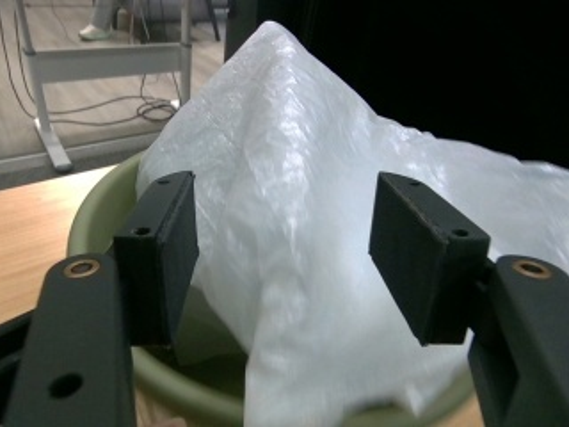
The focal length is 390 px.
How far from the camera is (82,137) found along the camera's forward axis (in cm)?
182.7

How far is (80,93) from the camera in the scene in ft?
7.28

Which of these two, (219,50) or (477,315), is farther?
(219,50)

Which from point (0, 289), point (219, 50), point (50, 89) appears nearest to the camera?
point (0, 289)

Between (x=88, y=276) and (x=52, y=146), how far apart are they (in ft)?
6.22

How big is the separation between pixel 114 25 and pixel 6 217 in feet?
11.10

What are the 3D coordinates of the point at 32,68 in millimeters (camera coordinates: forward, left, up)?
(1567, 1067, 615)

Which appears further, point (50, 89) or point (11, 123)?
point (50, 89)

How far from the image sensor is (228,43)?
6.985 ft

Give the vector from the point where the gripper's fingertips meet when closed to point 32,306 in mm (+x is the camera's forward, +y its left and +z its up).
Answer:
(250, 242, -95)

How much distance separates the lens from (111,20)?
3145 mm

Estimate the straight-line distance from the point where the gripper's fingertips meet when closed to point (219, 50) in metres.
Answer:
3.53

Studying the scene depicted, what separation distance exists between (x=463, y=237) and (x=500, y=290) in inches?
0.44

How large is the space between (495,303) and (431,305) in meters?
0.01

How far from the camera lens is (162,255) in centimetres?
7.6

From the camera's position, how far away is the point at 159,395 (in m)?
0.13

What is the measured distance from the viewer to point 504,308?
6.6 centimetres

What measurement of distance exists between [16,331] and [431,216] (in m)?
0.08

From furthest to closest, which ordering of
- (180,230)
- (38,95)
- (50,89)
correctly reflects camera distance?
(50,89) → (38,95) → (180,230)

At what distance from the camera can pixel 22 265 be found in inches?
15.56

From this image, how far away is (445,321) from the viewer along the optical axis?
0.08 metres

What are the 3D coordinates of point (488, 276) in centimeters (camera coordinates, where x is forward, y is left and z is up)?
(7.6, -3.9, -1.2)

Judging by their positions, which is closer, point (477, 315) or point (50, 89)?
point (477, 315)

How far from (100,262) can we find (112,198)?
6.06 inches

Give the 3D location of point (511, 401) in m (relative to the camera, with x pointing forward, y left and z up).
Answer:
(0.062, -0.035, -0.029)

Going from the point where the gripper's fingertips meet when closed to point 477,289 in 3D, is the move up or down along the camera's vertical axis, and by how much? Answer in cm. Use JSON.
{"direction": "down", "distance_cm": 1.9}

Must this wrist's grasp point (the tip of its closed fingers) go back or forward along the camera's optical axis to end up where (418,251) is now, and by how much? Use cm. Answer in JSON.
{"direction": "back", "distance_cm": 2.5}
